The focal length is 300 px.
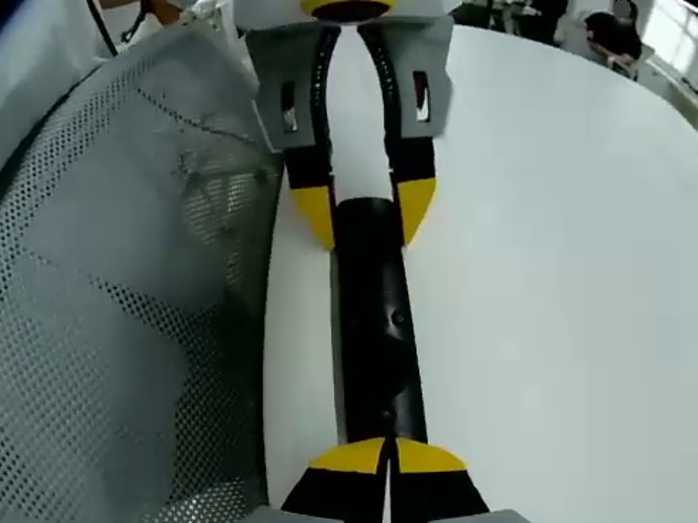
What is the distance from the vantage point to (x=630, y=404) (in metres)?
0.111

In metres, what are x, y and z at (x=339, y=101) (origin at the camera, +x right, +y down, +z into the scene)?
(-0.015, -0.174, 0.292)

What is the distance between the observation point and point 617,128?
0.913 feet

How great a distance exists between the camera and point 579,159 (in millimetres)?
231

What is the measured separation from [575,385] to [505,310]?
0.066 meters

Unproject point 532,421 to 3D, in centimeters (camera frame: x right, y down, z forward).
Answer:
(9.7, 8.5, 12.1)

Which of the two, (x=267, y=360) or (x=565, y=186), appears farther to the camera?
(x=565, y=186)

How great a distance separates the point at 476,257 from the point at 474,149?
11.7cm

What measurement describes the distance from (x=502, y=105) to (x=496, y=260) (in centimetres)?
22.9

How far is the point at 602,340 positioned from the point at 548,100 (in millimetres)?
341

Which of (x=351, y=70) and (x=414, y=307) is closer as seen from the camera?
(x=414, y=307)

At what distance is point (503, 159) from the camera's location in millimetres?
228

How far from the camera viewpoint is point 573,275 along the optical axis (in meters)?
0.164

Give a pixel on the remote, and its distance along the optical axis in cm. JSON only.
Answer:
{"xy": [376, 327], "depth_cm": 15.2}

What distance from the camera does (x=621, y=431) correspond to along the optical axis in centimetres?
10.3

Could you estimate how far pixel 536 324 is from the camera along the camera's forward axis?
150 mm

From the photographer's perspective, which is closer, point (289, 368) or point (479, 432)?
point (479, 432)

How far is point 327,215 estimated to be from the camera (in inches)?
7.11
